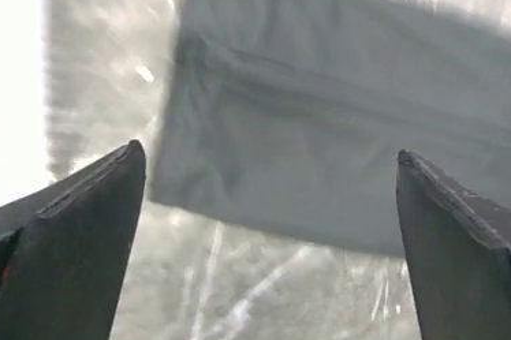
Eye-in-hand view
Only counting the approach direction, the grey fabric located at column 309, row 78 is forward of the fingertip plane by 19.0 centimetres.
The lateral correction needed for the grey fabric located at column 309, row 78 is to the right.
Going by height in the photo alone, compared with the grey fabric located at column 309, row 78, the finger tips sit lower.
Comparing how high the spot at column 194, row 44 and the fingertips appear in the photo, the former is higher.
